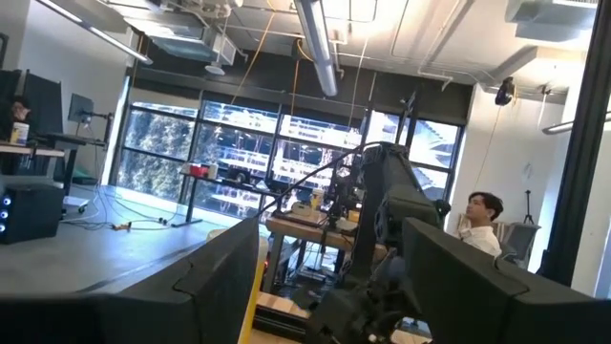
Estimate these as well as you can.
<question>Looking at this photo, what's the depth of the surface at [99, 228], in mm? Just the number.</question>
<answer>3589</answer>
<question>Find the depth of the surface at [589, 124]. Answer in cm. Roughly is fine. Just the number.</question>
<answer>56</answer>
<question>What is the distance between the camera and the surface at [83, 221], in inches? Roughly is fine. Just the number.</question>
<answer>145</answer>
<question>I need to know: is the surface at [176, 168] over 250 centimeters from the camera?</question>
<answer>yes</answer>
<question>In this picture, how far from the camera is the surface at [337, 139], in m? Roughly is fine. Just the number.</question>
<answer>4.61</answer>
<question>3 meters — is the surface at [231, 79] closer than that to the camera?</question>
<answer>no</answer>
